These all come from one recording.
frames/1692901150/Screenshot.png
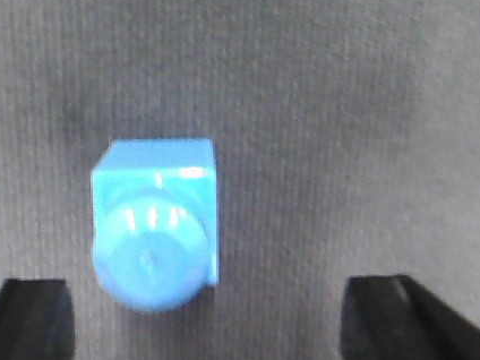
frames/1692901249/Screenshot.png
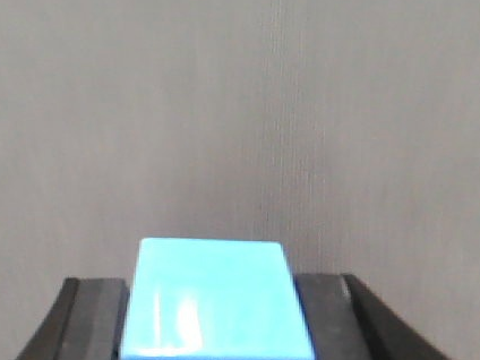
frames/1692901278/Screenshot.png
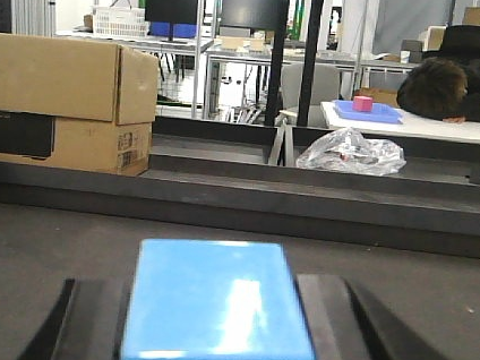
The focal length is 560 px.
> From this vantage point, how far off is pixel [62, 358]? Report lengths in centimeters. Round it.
approximately 9 cm
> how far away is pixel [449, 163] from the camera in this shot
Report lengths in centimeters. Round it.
approximately 172 cm
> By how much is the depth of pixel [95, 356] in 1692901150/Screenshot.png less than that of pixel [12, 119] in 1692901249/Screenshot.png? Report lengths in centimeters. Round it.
17 cm
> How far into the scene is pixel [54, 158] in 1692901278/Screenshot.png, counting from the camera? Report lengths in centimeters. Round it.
approximately 93 cm
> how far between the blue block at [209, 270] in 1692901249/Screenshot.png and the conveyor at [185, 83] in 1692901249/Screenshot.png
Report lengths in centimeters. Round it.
approximately 29 cm
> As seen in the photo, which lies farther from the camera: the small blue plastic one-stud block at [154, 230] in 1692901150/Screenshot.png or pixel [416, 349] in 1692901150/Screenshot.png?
the small blue plastic one-stud block at [154, 230] in 1692901150/Screenshot.png
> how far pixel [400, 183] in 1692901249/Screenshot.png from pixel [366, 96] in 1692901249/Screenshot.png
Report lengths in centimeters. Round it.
approximately 7 cm
